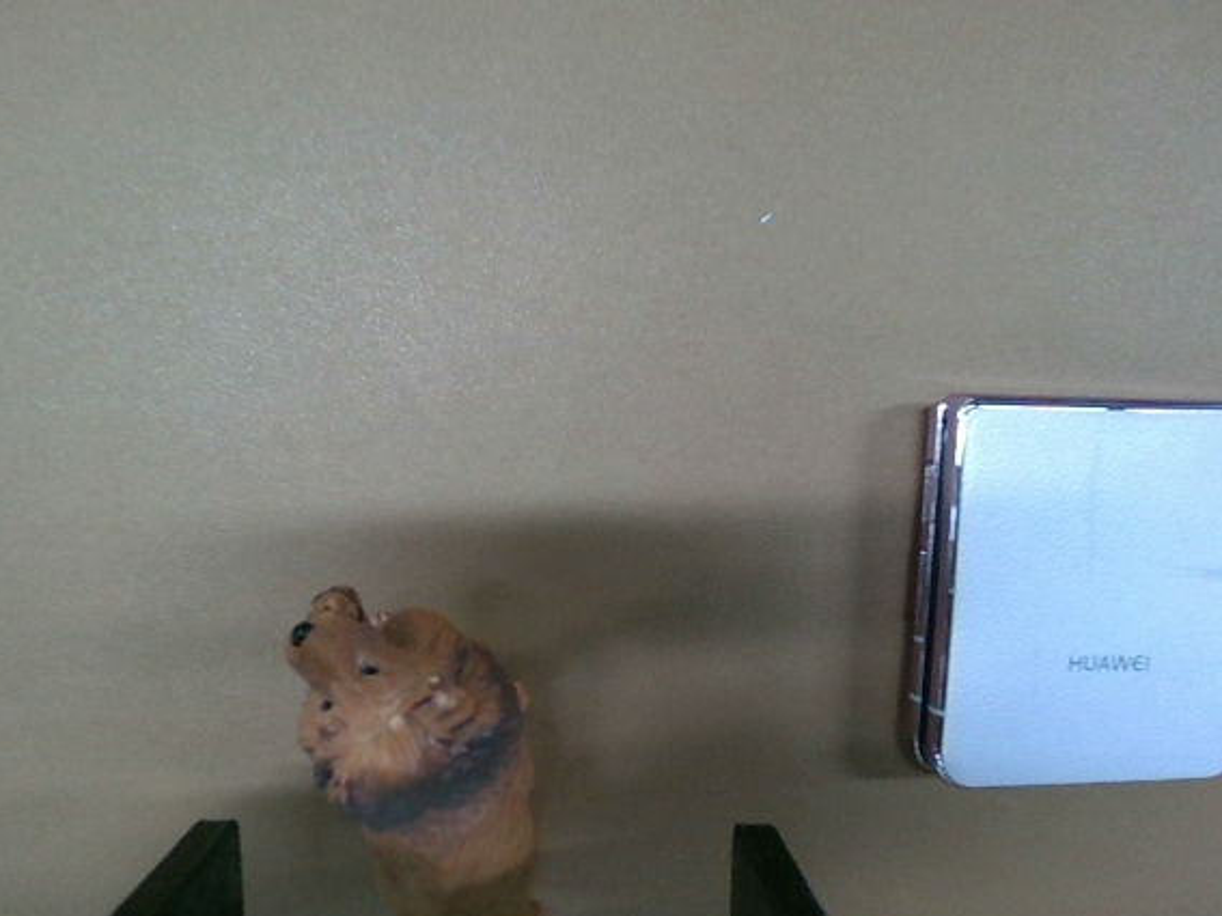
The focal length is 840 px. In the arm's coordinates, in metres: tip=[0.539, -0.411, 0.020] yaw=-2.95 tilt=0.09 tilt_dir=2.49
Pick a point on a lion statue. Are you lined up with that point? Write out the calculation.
Lion statue: pixel (423, 809)
Going straight down, the gripper lands at: (488, 842)
Offset right in the picture ≈ -0.008 m
Offset up in the picture ≈ 0.026 m
Picture right, in the arm's axes = (cos(yaw), sin(yaw)) = (cos(-2.95), sin(-2.95)) = (-0.982, -0.190)
Picture up, in the arm's axes = (-sin(yaw), cos(yaw)) = (0.190, -0.982)
Move = offset right × picture right + offset up × picture up = -0.008 × (-0.982, -0.190) + 0.026 × (0.190, -0.982) = (0.013, -0.024) m
Target = tip + move = (0.539, -0.411) + (0.013, -0.024) = (0.552, -0.435) m
Length of the move = √(0.013² + (-0.024)²) = 0.027 m
Lined up (within 0.02 m)? 0.027 ≥ 0.02, so no
